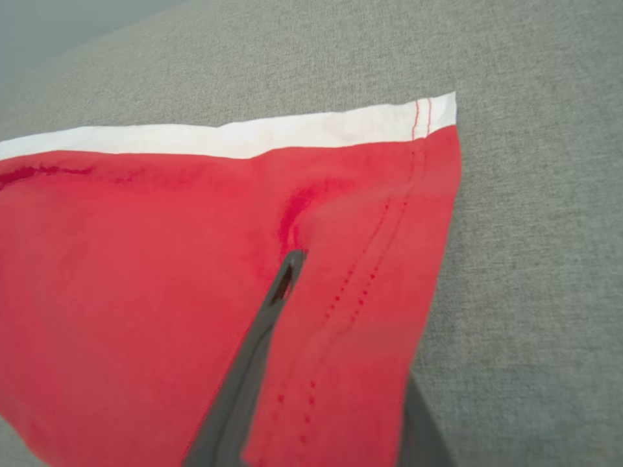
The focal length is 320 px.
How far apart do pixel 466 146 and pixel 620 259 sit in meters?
0.069

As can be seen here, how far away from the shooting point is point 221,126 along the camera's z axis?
18.5 centimetres

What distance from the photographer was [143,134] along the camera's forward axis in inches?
7.78

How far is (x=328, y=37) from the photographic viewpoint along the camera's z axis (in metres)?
0.191

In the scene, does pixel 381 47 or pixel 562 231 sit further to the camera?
pixel 381 47

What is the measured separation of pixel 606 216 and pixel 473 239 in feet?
0.155

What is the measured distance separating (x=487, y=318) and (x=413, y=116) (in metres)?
0.092

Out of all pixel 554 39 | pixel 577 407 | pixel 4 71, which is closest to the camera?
pixel 577 407

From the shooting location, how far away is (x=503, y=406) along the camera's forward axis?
107 mm

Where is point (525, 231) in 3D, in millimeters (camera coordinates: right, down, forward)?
(82, -1, 122)

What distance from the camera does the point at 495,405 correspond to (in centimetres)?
10.7

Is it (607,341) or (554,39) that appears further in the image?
(554,39)

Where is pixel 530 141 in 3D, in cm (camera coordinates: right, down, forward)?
(9.2, -3.9, 13.3)

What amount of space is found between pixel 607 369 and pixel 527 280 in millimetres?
36

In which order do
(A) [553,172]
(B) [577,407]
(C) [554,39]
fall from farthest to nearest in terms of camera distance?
(C) [554,39] → (A) [553,172] → (B) [577,407]

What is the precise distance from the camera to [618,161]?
121mm

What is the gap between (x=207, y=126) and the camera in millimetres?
189

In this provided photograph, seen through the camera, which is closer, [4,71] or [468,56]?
[468,56]

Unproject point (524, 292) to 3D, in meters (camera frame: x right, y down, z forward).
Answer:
(0.078, 0.021, 0.115)

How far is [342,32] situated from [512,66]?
0.095m

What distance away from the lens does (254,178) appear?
0.153 metres

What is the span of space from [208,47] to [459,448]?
0.269 m

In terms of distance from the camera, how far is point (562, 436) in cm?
10.0
